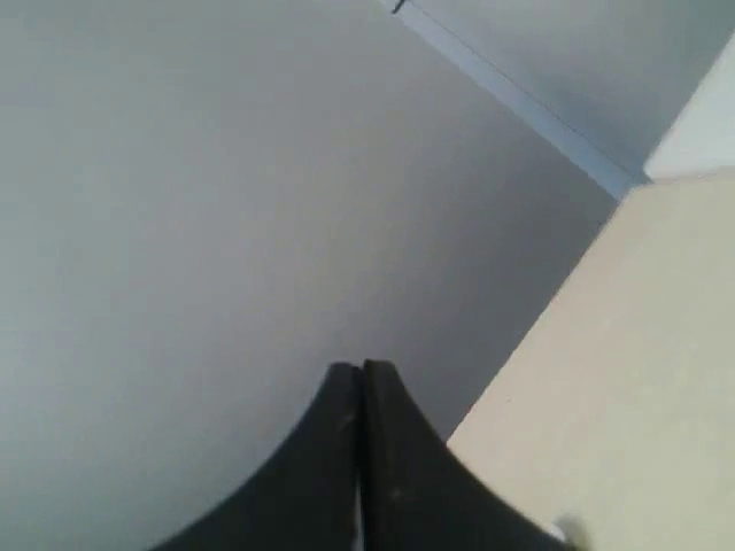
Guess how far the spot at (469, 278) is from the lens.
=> ~97.0 cm
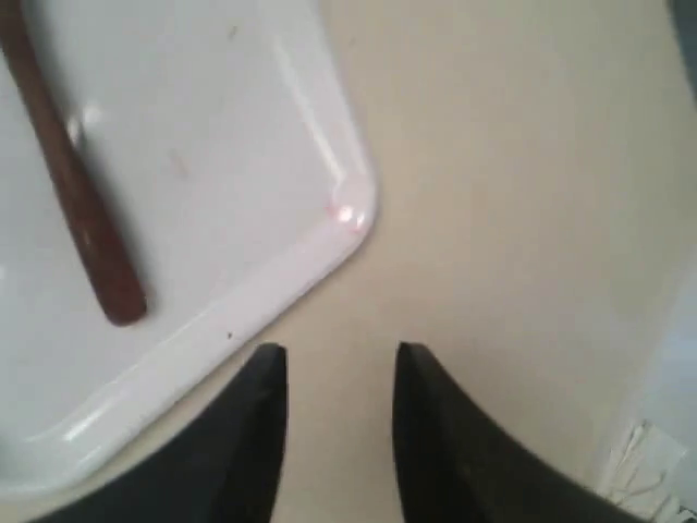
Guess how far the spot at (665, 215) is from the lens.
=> ~46.3 cm
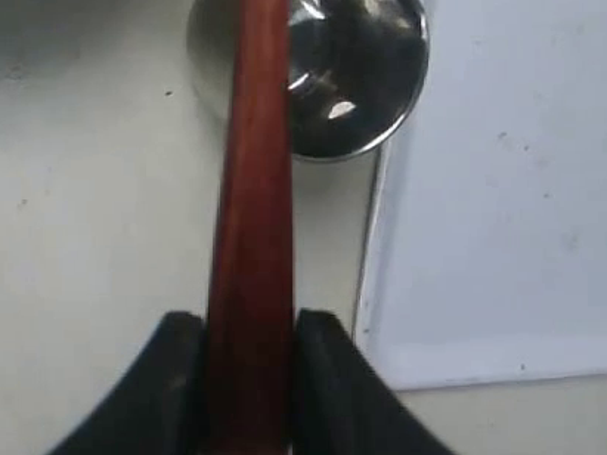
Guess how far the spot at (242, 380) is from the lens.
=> ~10.6 cm
